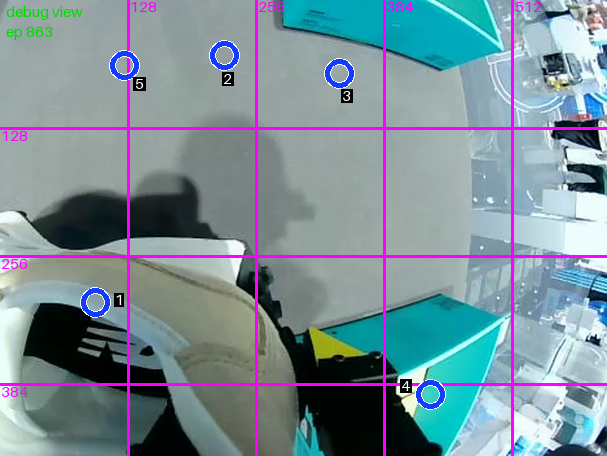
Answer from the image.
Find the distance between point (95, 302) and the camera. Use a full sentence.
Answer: In this image, the depth of point (95, 302) is roughly 0.06 metres.
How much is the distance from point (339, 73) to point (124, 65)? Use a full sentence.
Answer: The segment joining point (339, 73) and point (124, 65) has a length of 0.27 metres.
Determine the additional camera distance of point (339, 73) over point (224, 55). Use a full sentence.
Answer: Compared with point (224, 55), point (339, 73) is farther from the lens by 0.05 metres.
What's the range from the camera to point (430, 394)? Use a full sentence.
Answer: The camera sees point (430, 394) at a depth of 0.44 metres.
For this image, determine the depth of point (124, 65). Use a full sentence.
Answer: Seen from the camera, point (124, 65) lies at a depth of 0.23 metres.
